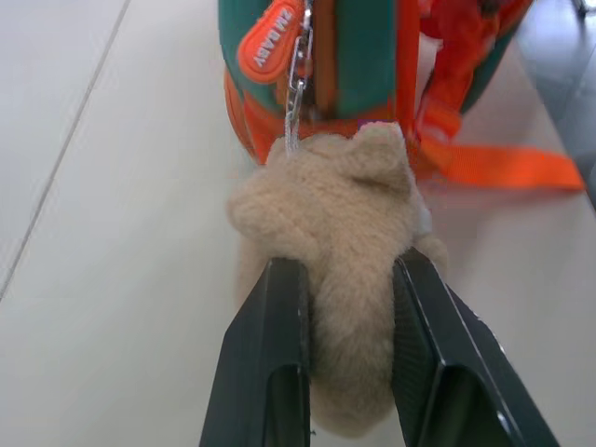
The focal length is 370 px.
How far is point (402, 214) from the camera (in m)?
0.087
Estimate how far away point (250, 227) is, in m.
0.083
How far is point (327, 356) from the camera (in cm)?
7.4
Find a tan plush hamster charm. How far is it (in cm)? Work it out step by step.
Position in the image: (335, 224)
Edges: (294, 153), (391, 407)
Apparent size = sqrt((391 - 294)^2 + (407 - 153)^2) = 272 px
Real size: about 6.4 cm
Depth = focal length * real size / apparent size = 370 * 6.4 / 272 = 8.7 cm
